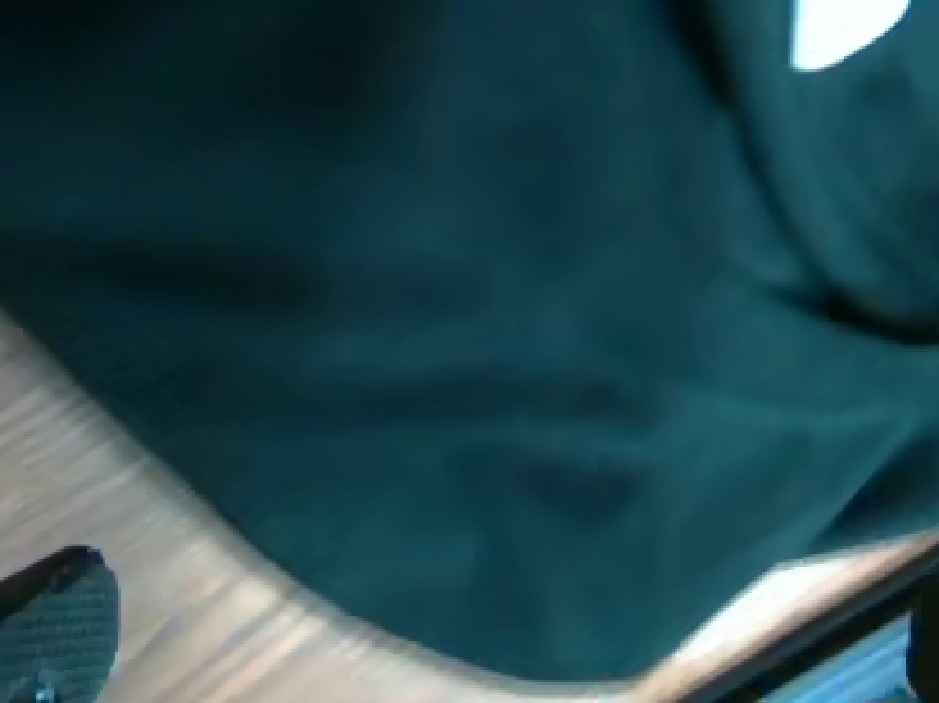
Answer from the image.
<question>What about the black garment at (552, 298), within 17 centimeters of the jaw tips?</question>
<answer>yes</answer>
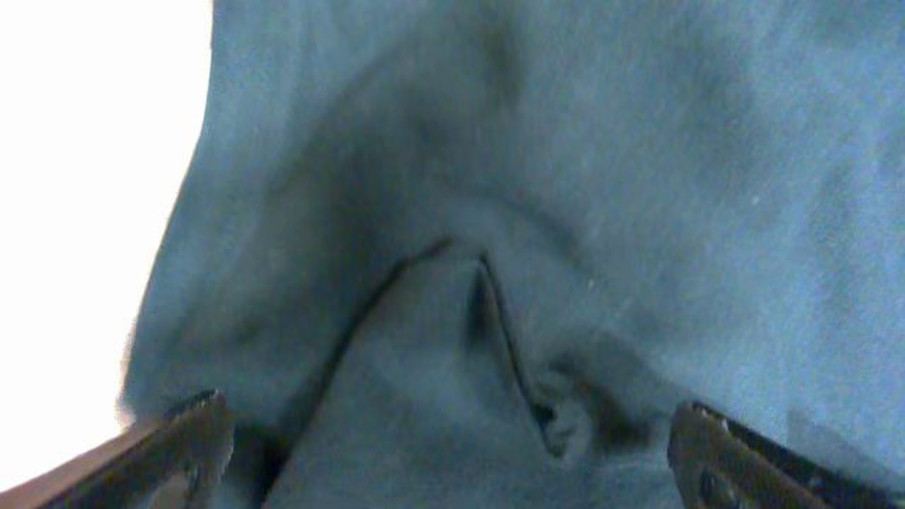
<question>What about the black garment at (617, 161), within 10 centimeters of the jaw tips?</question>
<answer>yes</answer>
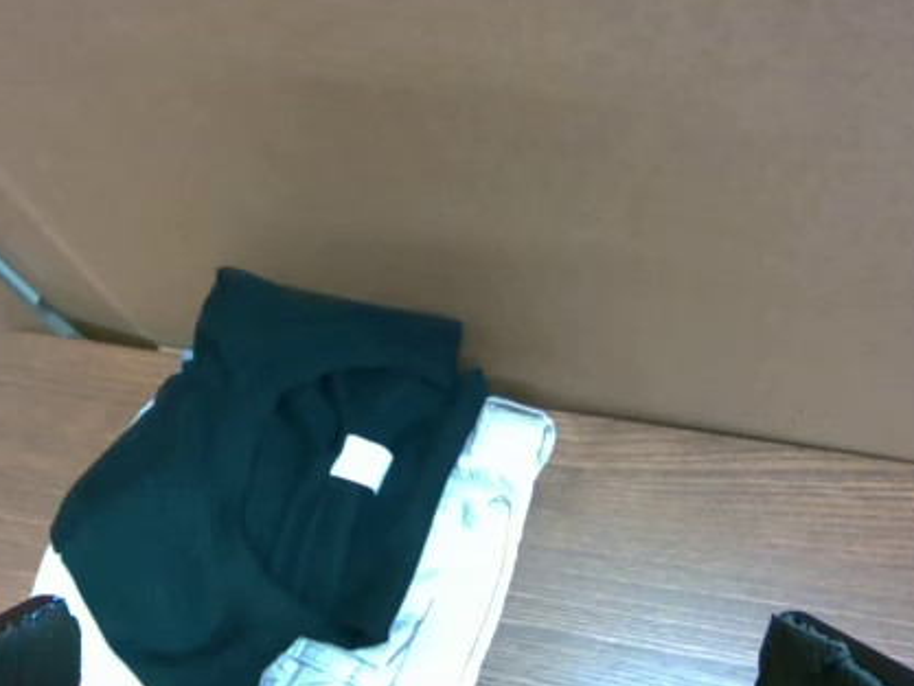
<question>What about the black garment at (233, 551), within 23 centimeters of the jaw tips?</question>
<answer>no</answer>
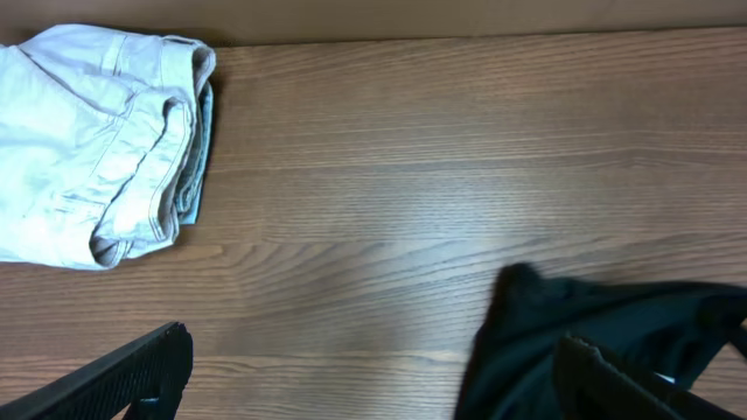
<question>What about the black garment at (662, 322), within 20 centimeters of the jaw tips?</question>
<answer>no</answer>
